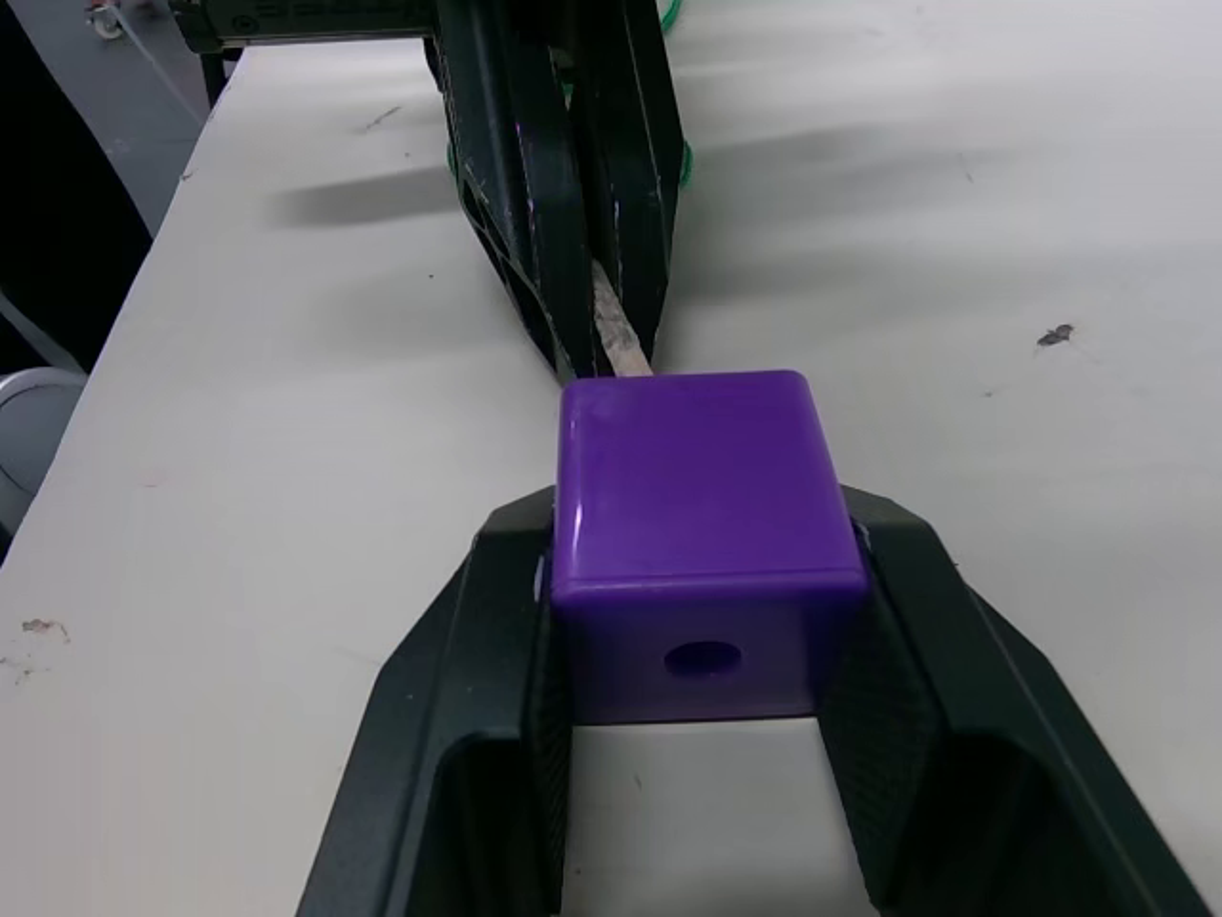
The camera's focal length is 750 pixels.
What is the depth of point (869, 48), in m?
0.181
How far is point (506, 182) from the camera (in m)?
0.100
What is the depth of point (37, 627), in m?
0.096
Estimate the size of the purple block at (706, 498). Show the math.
Real span: about 3.8 cm
Opposite edges: (702, 375), (714, 716)
Apparent span = sqrt((714 - 702)^2 + (716 - 375)^2) = 341 px
